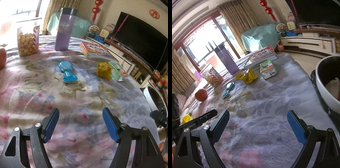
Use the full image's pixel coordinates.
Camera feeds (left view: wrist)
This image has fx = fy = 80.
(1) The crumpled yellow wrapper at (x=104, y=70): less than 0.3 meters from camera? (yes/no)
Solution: yes
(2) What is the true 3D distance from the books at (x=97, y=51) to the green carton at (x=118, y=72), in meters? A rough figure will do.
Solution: It's about 0.14 meters.
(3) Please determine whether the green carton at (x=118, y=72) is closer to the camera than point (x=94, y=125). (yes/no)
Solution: no
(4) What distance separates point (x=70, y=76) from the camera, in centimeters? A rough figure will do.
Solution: I'd estimate 19 centimeters.
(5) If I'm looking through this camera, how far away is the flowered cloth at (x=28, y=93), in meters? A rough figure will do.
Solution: The flowered cloth at (x=28, y=93) sits about 0.13 meters away.
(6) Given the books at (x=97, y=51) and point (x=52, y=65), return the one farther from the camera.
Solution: the books at (x=97, y=51)
